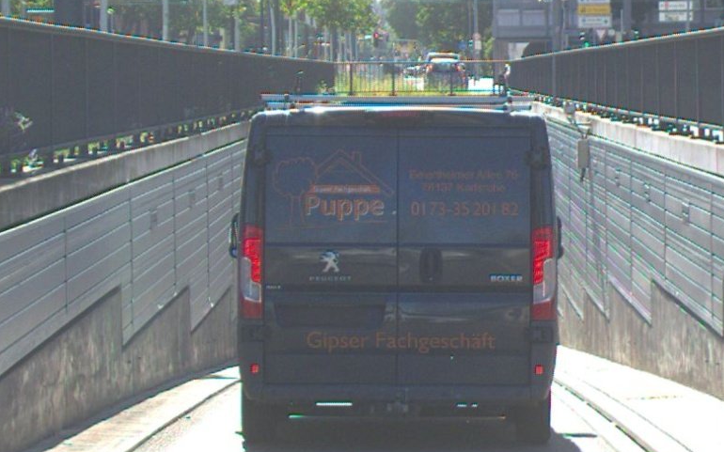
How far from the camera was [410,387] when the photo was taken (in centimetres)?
1972

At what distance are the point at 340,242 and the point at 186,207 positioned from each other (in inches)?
415

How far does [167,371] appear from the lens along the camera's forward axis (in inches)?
1085

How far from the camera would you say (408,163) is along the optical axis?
19.7m

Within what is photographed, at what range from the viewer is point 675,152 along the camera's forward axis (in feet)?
115

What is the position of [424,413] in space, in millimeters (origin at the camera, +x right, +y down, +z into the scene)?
(377, 1123, 19348)

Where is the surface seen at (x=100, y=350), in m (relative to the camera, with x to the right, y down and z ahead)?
(-1.82, 0.86, 22.45)

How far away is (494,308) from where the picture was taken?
1970 cm

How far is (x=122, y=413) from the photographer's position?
77.2 ft

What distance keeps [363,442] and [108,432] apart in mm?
1668

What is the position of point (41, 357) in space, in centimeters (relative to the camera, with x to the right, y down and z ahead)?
(-187, 76, 1888)

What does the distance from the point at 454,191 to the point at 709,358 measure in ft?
35.4

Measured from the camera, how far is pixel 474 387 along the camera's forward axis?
64.7ft

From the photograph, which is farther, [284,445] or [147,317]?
[147,317]

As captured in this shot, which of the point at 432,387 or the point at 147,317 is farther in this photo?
the point at 147,317

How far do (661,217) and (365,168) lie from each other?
1741 centimetres

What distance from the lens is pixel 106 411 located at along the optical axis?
22.5 meters

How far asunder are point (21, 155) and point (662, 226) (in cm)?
1734

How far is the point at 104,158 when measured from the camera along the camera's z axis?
980 inches

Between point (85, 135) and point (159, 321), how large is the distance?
378 centimetres
